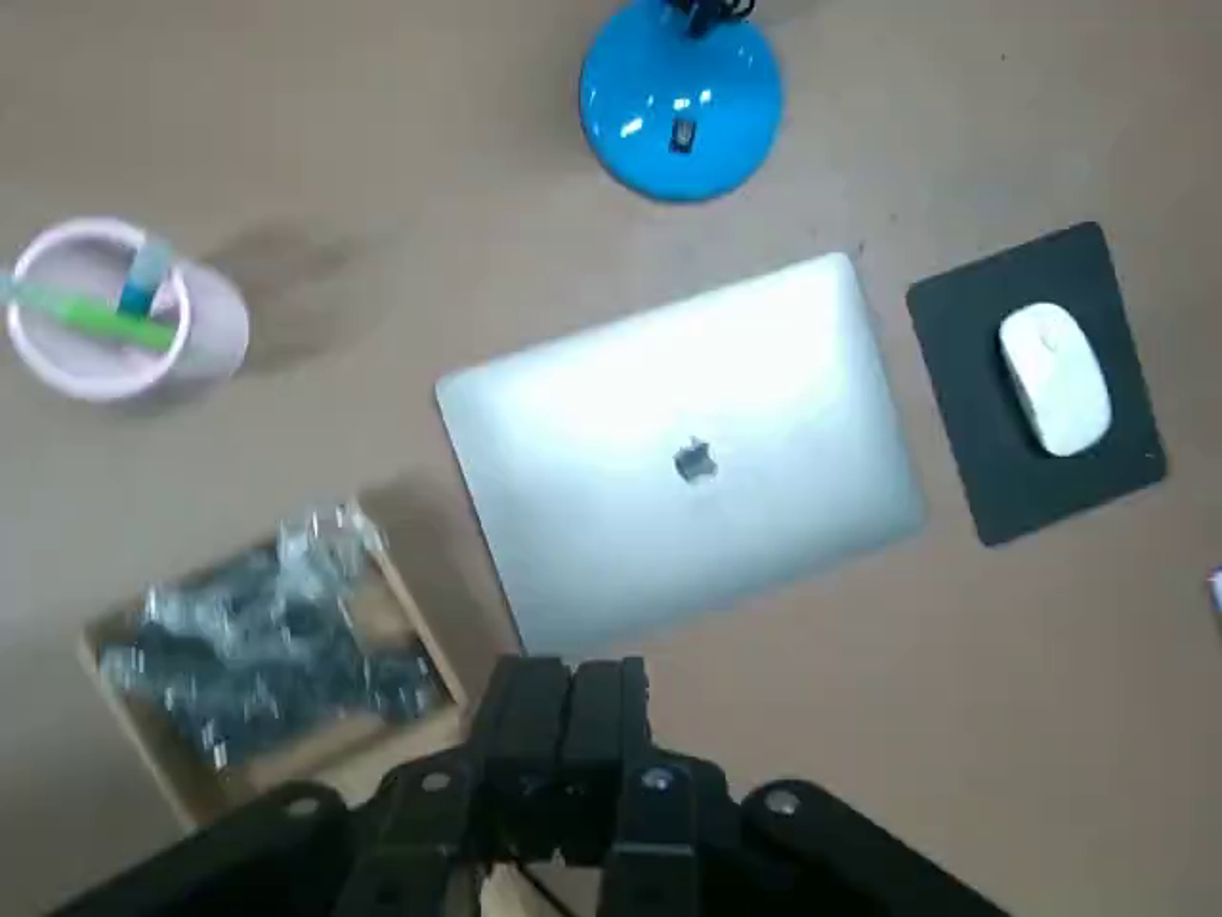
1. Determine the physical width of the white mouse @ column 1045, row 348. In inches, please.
Looks like 2.4 inches.
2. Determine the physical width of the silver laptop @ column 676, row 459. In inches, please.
Looks like 8.5 inches.
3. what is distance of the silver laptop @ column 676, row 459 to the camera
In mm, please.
The camera is 519 millimeters from the silver laptop @ column 676, row 459.
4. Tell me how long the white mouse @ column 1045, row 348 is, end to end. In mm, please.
Estimated 113 millimeters.
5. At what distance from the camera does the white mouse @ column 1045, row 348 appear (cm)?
It's 52.5 centimeters away.
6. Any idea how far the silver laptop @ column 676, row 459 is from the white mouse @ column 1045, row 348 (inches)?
I'd say 10.9 inches.
